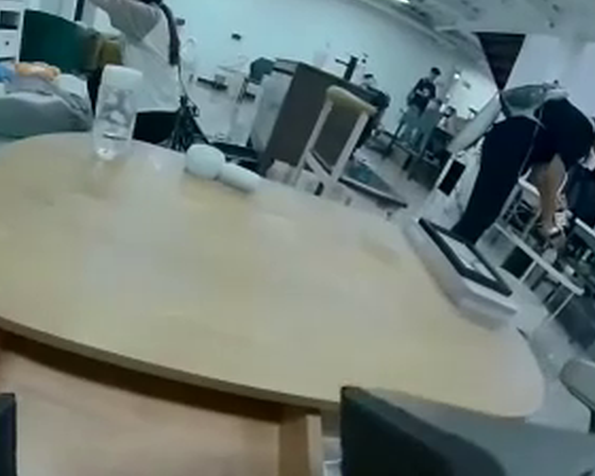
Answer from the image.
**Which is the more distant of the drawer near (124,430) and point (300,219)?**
Point (300,219)

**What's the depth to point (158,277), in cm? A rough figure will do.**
30 cm

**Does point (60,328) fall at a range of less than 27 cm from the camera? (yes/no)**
Yes

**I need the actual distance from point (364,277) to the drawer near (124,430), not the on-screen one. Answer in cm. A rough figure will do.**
39 cm

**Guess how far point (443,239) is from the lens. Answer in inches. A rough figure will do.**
27 in

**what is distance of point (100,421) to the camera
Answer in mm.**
243 mm

